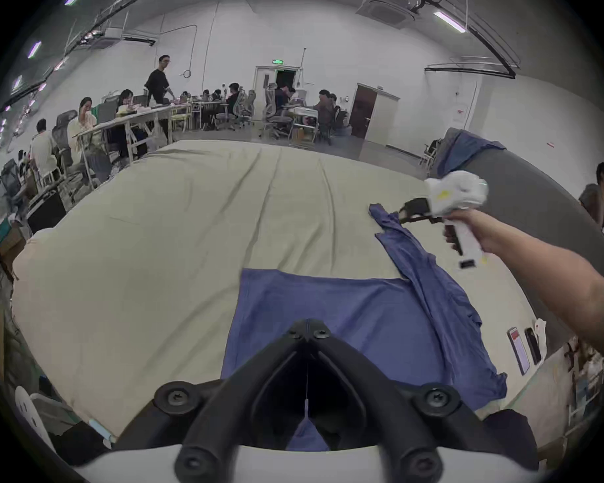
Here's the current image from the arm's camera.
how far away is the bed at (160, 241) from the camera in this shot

36.4 centimeters from the camera.

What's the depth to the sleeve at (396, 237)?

52.6 centimeters from the camera.

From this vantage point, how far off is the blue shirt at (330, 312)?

32.1 centimeters or so.

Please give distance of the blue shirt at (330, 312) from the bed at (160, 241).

About 41.0 centimeters.

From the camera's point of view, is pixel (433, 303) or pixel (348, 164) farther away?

I'd go with pixel (348, 164).

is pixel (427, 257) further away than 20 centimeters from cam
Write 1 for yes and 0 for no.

1

